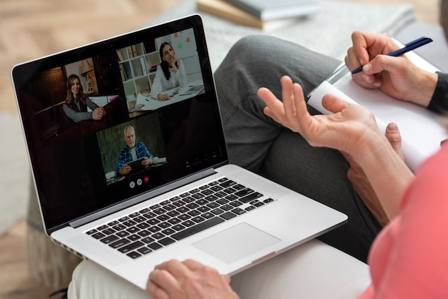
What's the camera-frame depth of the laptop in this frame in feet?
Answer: About 4.7 feet
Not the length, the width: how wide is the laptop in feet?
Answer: About 1.0 feet
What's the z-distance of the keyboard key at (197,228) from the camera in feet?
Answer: About 4.4 feet
